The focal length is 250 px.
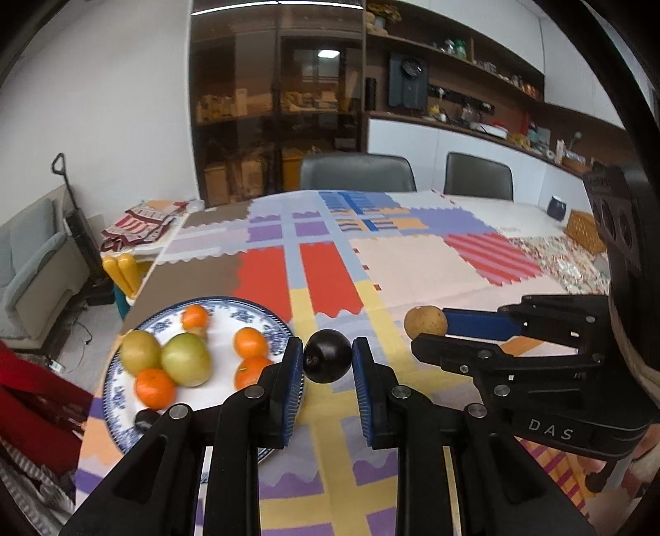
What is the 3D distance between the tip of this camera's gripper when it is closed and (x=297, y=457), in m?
0.109

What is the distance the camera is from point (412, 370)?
0.228m

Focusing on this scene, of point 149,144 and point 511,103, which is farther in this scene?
point 511,103

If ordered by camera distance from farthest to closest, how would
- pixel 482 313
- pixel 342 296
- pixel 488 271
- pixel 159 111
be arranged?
pixel 159 111
pixel 488 271
pixel 342 296
pixel 482 313

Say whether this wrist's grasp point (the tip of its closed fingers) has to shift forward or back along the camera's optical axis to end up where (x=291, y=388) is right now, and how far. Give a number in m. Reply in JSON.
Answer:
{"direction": "back", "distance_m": 0.046}

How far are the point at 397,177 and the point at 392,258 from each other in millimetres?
450

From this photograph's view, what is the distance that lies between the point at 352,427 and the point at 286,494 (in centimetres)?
7.8

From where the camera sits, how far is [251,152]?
114.7 centimetres

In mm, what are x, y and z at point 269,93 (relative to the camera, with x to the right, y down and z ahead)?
(-277, -907, 961)

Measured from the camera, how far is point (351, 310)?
0.299m

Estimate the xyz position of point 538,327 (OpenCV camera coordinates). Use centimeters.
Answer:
(13.4, 3.0, 11.8)

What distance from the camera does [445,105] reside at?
51.30 inches

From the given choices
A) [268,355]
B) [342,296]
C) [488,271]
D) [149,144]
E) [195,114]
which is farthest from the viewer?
[149,144]

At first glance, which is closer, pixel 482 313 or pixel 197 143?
pixel 482 313

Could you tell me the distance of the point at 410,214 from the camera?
1.846 feet

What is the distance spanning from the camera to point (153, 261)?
991 millimetres

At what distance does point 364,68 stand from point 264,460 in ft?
4.586

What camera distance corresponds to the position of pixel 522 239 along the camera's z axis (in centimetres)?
49.9

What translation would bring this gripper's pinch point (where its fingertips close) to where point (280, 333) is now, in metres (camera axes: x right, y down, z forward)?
(-0.047, 0.019, 0.120)

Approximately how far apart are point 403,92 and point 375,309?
5.054ft

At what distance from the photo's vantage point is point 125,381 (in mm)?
186

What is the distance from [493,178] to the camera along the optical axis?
847mm

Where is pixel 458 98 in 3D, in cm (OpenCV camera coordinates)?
(92.0, -128.3, 126.3)

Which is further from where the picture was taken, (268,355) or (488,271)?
(488,271)

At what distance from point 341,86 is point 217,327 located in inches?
50.49

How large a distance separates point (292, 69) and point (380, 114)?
1.762 feet

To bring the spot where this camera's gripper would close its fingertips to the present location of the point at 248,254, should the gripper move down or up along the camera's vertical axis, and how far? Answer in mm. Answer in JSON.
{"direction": "up", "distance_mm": 78}
